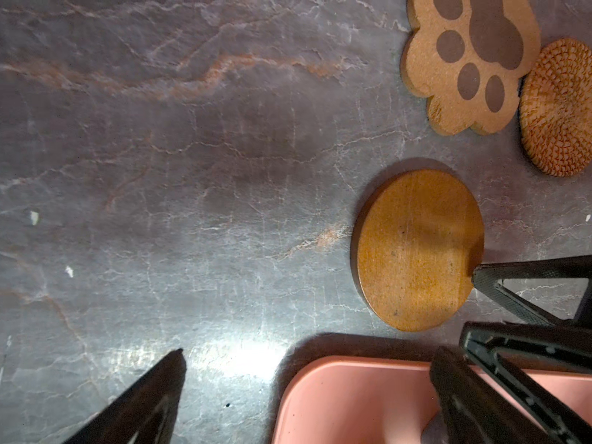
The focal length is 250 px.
(1) Which sits in front relative to the camera, point (86,141) or point (353,326)?
Solution: point (86,141)
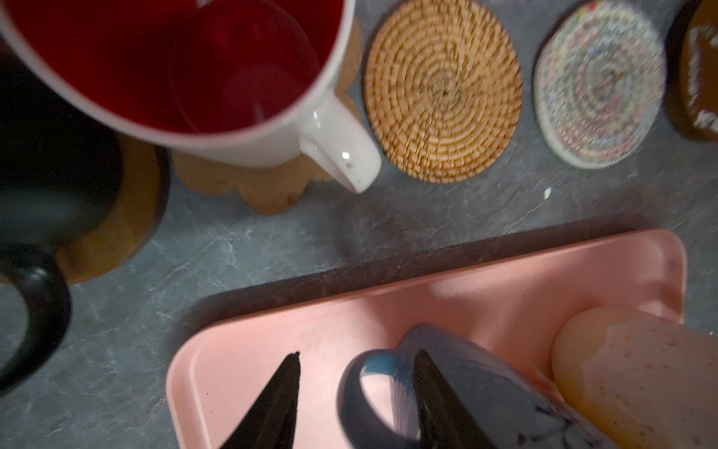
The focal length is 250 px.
(2) Which sits in front relative to the camera, point (631,216) or point (227,265)?
Solution: point (227,265)
